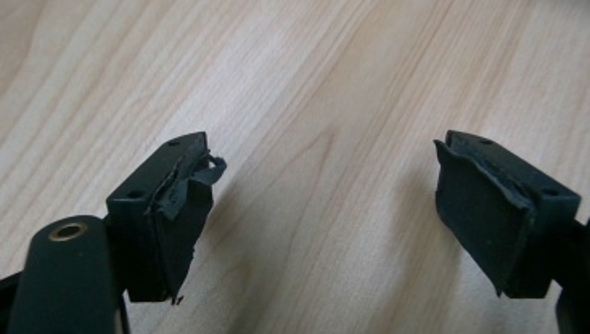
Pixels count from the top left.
For the log: distance between the surface at (102,129) and the surface at (81,130)? Measure in centimeters. Leave out the unit. 0.7
Is the gap between the camera and the surface at (312,296) smaller than 20 cm? (yes/no) yes
How far is the surface at (65,211) from me, looking through this camera? Measure in centimeters. Leave out the unit. 10.9
The surface at (328,195) or the surface at (79,21): which one is nearer the camera? surface at (328,195)
Estimate the distance from the camera to the surface at (81,130). Measure in centimeters. Leave out the unit. 11.9
What's the distance to the surface at (102,129) from the camera position? Measure in centimeters. Leave out the unit. 11.9
Distance of the surface at (135,53) from the lens? Measure in centimeters. Leave out the unit. 13.0
Could you work out the distance between the surface at (328,195) and the surface at (79,21)? Measure in centimeters. Leave out the unit. 11.9
